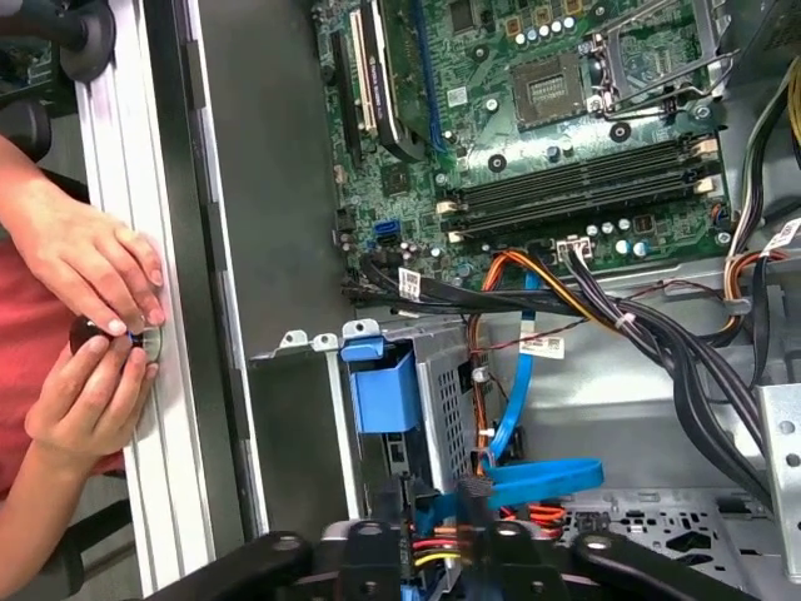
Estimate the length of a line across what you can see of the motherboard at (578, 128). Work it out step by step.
Real size ≈ 25.1 cm
Edges: (333, 149), (721, 117)
Apparent size = √((721 - 333)² + (149 - 117)²) = 389 px
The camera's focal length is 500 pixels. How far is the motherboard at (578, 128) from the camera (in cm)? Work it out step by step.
Distance from the camera = focal length · real size / apparent size = 500 · 25.1 / 389 = 32.3 cm
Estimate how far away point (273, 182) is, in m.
0.281
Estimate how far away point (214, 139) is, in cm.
22.6
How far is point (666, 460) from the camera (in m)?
0.307
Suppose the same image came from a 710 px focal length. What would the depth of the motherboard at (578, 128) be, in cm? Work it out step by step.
Distance from the camera = focal length · real size / apparent size = 710 · 25.1 / 389 = 45.8 cm
